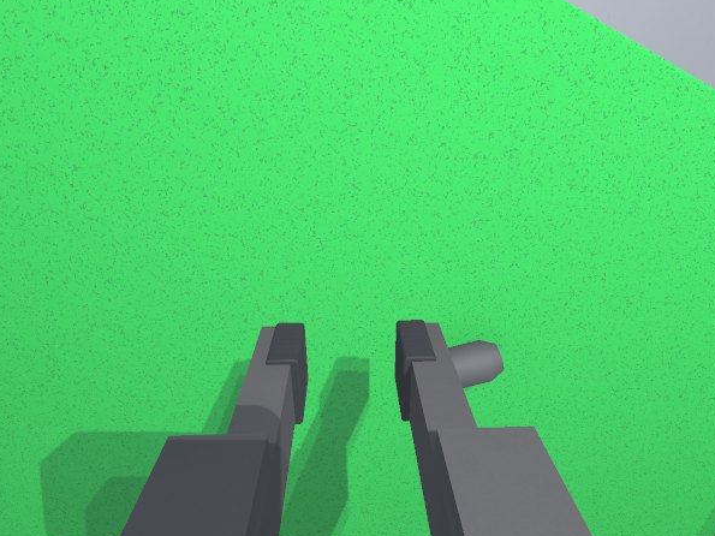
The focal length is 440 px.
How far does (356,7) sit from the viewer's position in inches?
6.56

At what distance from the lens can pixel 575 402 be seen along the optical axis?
24.2 centimetres

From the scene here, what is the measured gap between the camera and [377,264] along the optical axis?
0.207m

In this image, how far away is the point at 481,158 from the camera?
0.190m

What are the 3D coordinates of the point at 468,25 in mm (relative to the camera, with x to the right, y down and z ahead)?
(42, -92, 170)

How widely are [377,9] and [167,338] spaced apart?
0.571 ft

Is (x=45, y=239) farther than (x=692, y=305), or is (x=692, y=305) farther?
(x=692, y=305)

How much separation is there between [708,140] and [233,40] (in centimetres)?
20.0

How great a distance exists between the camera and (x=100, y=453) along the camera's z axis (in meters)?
0.246

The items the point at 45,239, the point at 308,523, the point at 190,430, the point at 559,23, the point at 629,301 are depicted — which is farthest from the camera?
the point at 308,523

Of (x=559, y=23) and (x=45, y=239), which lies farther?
(x=45, y=239)

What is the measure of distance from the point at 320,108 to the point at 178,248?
0.291 ft

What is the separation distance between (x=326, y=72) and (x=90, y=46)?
8.9 centimetres

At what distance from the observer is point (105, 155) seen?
18.5cm

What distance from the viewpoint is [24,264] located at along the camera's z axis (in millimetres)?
202

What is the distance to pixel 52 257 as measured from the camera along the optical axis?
201 millimetres

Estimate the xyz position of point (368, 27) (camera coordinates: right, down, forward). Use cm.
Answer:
(0.4, -9.1, 16.9)

